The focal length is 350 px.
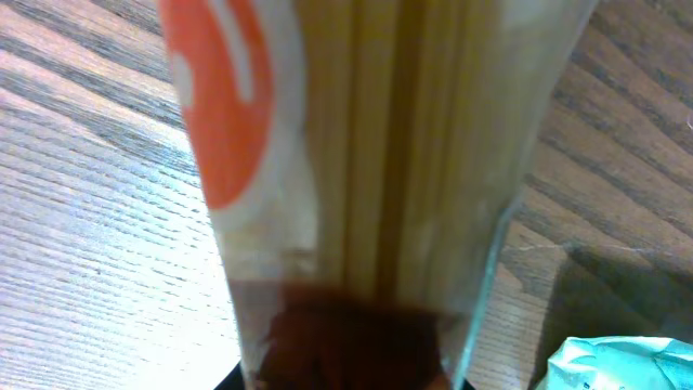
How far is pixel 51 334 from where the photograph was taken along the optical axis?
4.71 inches

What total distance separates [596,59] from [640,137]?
0.03m

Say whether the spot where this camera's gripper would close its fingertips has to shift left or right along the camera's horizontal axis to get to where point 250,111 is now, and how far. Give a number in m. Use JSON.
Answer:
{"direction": "left", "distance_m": 0.023}

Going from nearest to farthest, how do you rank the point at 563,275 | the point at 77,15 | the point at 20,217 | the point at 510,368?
the point at 77,15
the point at 20,217
the point at 563,275
the point at 510,368

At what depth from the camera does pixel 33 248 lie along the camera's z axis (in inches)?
4.11

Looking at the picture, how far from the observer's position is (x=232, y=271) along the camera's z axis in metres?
0.11

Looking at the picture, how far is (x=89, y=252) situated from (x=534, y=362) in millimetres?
168

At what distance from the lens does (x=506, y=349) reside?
13.9cm

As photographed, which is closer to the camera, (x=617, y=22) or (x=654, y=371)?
(x=617, y=22)

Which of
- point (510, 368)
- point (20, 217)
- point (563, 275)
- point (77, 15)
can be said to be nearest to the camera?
point (77, 15)

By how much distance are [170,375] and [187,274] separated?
50mm

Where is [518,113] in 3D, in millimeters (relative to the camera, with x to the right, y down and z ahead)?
(46, -22, 95)

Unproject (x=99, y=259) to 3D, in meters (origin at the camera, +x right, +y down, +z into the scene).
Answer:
(-0.077, 0.020, 0.108)

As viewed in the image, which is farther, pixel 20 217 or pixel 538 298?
pixel 538 298

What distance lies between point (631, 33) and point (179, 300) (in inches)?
6.01

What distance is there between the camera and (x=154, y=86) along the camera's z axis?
87 mm

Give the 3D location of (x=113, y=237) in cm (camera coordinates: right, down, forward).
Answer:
(-7.1, 1.3, 10.5)

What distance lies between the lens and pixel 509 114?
0.311 feet

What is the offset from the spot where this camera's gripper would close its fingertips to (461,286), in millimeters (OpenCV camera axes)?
(40, -2, 26)

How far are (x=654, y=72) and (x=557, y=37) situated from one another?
0.03 m

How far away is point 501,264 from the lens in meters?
0.12

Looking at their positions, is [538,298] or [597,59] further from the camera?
[538,298]

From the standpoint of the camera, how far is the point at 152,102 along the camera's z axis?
0.09 meters

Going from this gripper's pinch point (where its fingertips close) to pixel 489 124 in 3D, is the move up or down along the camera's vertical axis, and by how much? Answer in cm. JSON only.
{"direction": "up", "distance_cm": 5.3}

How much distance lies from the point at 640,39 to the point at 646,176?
0.139 ft

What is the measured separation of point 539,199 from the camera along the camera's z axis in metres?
0.11

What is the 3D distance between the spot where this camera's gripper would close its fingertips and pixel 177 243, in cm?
5.6
